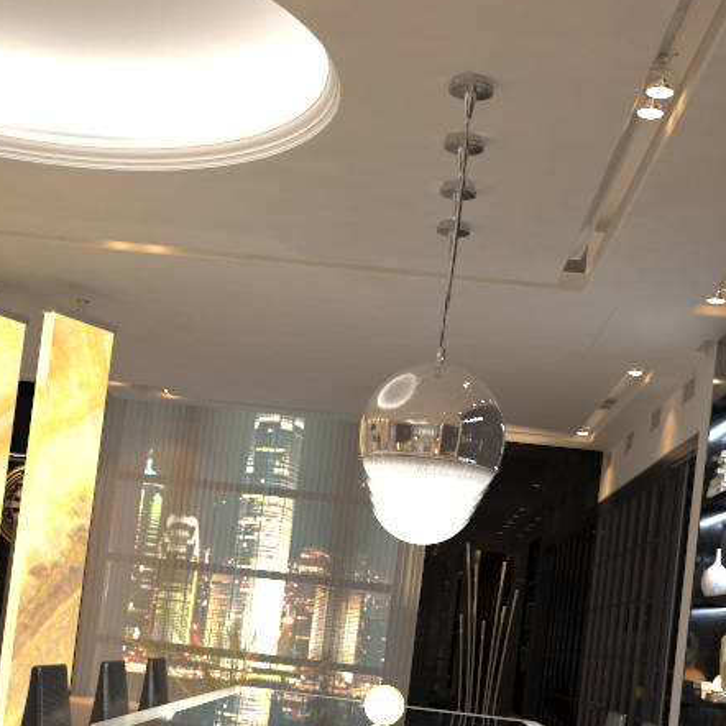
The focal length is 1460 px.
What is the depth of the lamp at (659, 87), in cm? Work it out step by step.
Edge pixels: (669, 56), (642, 119)
Real size ≈ 20.1 cm
Apparent size = √((669 − 642)² + (119 − 56)²) = 69 px
Depth = focal length × real size ÷ apparent size = 1460 × 20.1 ÷ 69 = 425.3 cm
